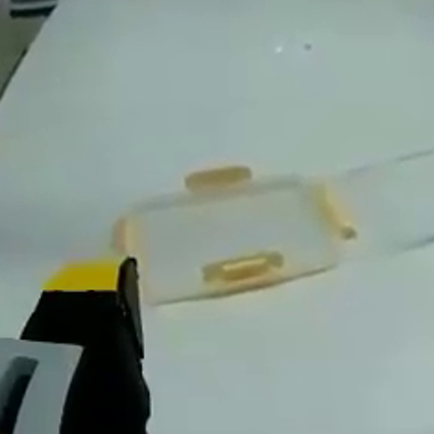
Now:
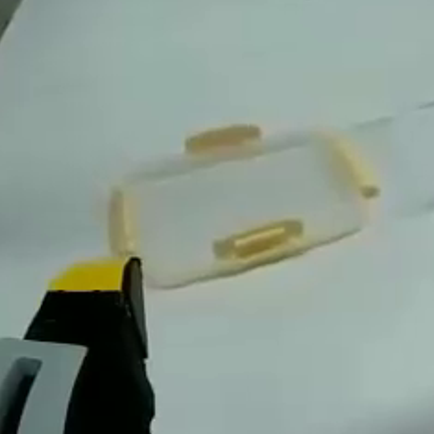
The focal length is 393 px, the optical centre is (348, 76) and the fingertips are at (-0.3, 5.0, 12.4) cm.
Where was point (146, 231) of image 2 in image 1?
[145, 254]
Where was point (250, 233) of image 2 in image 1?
[236, 261]
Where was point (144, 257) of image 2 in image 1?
[141, 267]
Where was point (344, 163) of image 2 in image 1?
[325, 206]
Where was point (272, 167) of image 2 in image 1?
[260, 205]
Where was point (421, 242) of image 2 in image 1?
[392, 280]
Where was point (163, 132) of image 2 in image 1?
[162, 167]
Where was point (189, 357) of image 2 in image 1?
[178, 373]
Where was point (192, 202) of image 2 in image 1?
[187, 232]
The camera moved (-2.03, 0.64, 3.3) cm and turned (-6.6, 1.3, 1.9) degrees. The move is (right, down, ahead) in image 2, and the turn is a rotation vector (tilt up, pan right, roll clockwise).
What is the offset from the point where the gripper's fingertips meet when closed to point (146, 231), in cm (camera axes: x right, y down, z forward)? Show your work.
Match in image 1: (145, 254)
Lens distortion: too large to triangulate
Depth by eye ≈ 24.2 cm
Right of the camera ≈ -14.7 cm
Down from the camera ≈ 11.3 cm
Offset = (right, down, depth) − fingertips = (-14.7, 11.3, 24.2) − (-0.3, 5.0, 12.4) = (-14.4, 6.3, 11.8) cm
Between the fingers? no
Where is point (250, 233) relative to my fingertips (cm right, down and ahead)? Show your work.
Match in image 1: (236, 261)
Lens distortion: too large to triangulate
Depth by eye ≈ 22.4 cm
Right of the camera ≈ -6.1 cm
Down from the camera ≈ 9.7 cm
Offset = (right, down, depth) − fingertips = (-6.1, 9.7, 22.4) − (-0.3, 5.0, 12.4) = (-5.8, 4.7, 10.0) cm
Between the fingers? no
